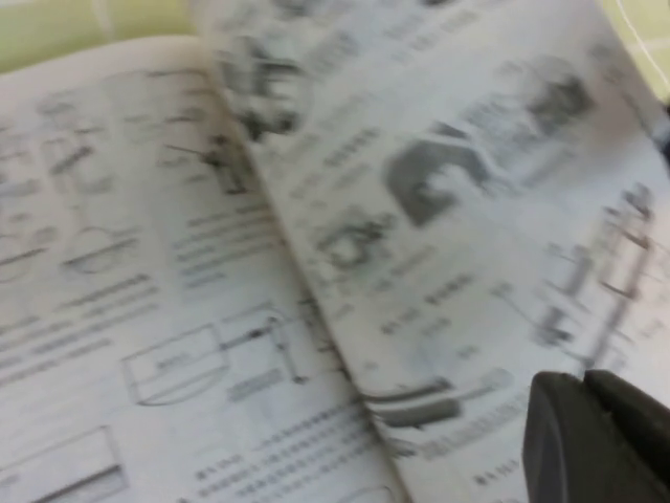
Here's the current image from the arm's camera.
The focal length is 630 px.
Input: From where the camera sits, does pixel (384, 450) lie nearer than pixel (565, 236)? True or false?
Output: False.
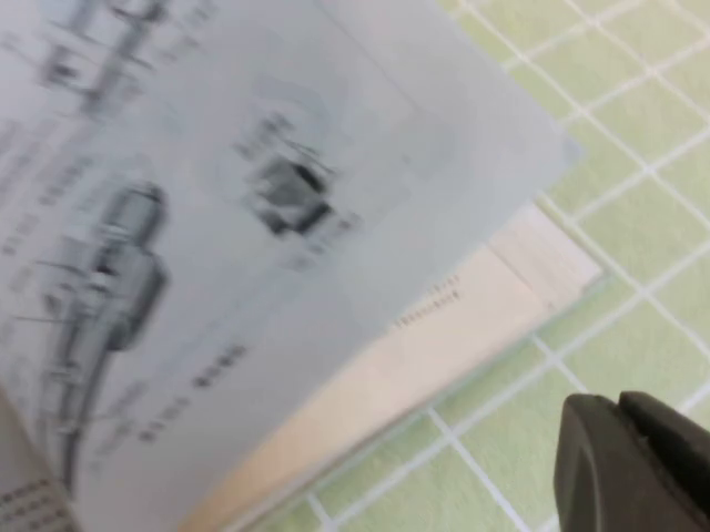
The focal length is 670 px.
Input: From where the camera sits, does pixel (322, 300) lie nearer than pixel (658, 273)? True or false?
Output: True.
